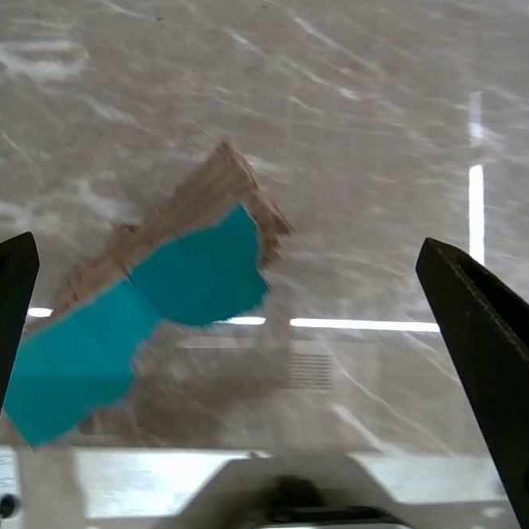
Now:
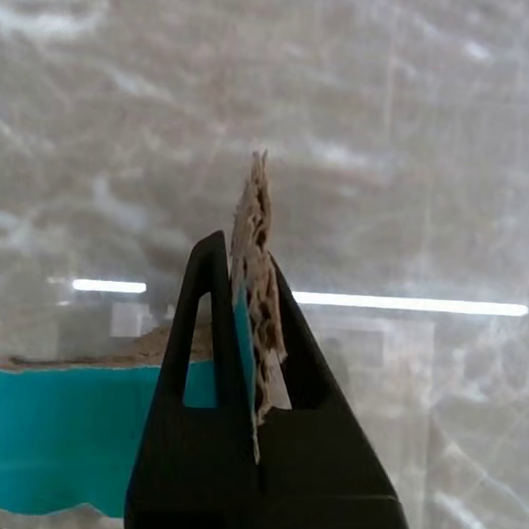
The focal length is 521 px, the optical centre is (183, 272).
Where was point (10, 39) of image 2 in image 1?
[16, 78]
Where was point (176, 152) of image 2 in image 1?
[139, 161]
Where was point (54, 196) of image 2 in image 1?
[49, 192]
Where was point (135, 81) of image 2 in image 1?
[108, 110]
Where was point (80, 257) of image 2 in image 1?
[69, 237]
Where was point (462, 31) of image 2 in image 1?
[337, 80]
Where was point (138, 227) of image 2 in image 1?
[112, 215]
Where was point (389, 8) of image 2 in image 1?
[287, 63]
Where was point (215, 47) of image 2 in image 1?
[166, 87]
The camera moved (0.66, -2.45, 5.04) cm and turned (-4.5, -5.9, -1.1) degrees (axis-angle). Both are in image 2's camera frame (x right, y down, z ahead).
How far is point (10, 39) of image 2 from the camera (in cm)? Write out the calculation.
In image 1: (16, 78)
Lens distortion: small
With the camera's turn undone = (16, 78) rotated by (4.5, 5.9, 1.1) degrees = (73, 33)
Shift in x = 73 - 10 = 63 px
Pixels from centre = 73 - 183 = -110 px
Depth = (focal length * move right - pixels from centre * move ahead) / shift = (521 * 0.66 - (-110) * 5.04) / 63 = (343.86 - (-554.4)) / 63 = 898.26 / 63 = 14.3 cm
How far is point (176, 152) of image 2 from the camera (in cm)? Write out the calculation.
In image 1: (139, 161)
Lens distortion: small
With the camera's turn undone = (139, 161) rotated by (4.5, 5.9, 1.1) degrees = (195, 117)
Shift in y = 117 - 152 = -35 px
Pixels from centre = 117 - 272 = -155 px
Depth = (focal length * move down - pixels from centre * move ahead) / shift = (521 * (-2.45) - (-155) * 5.04) / (-35) = (-1276.45 - (-781.2)) / (-35) = -495.25 / (-35) = 14.2 cm
